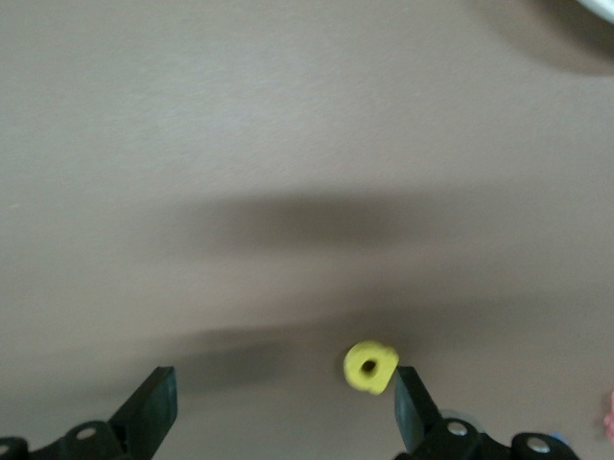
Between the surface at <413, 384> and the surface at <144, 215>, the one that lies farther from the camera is the surface at <144, 215>.
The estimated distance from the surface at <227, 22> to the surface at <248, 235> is 10 cm.
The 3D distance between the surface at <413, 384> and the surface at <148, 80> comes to 18 cm.
